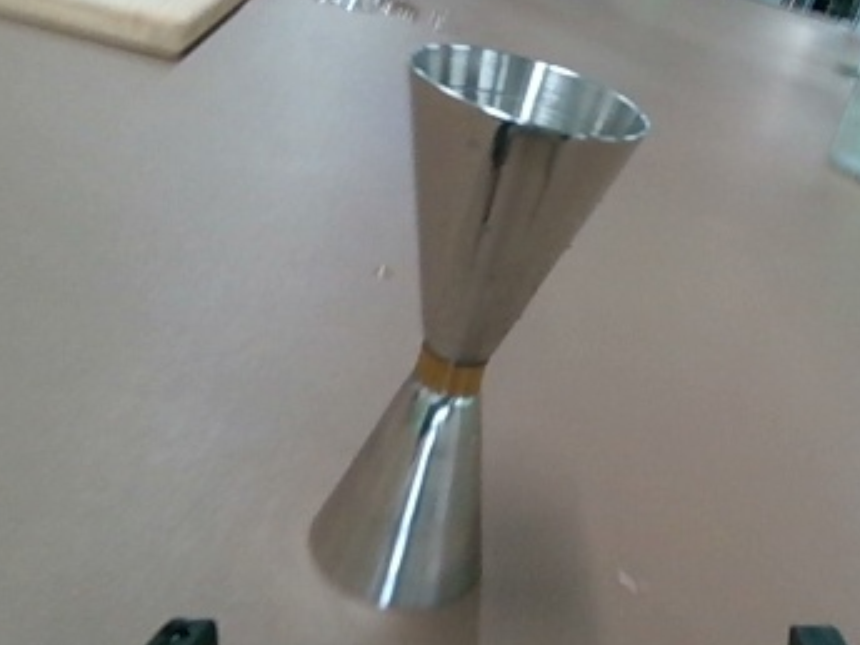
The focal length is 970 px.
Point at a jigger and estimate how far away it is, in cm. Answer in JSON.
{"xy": [523, 141], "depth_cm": 16.4}
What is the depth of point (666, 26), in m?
1.14
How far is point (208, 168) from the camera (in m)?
0.39
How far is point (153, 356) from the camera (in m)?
0.27
